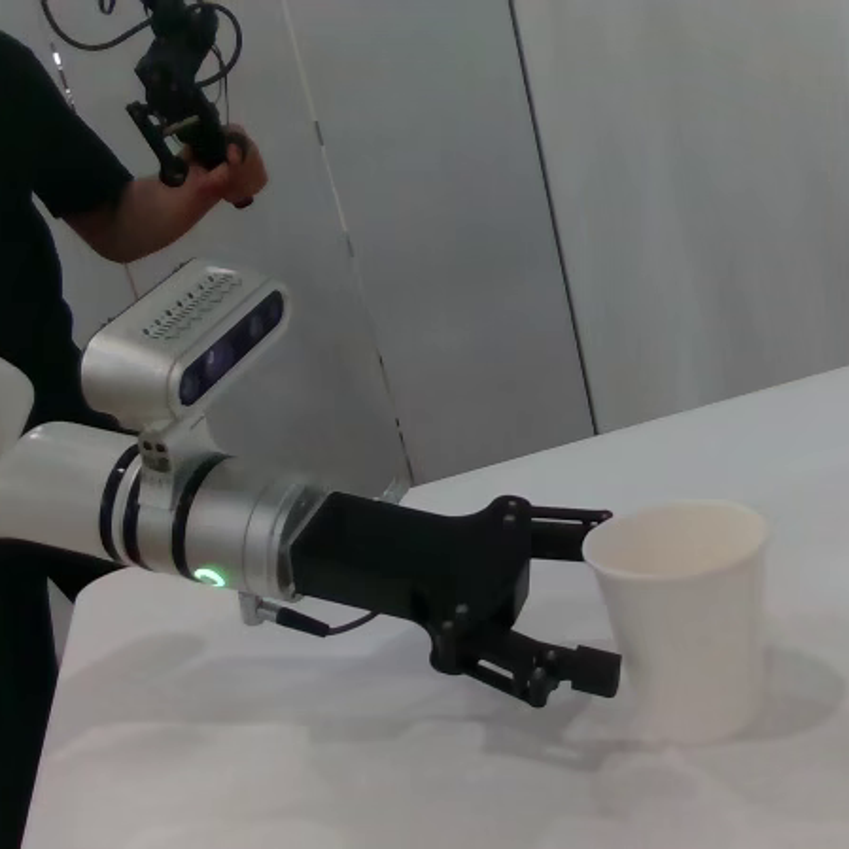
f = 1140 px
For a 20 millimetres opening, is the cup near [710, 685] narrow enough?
no
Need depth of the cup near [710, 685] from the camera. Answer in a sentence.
Relative to the camera, the cup near [710, 685] sits at a depth of 0.453 metres.
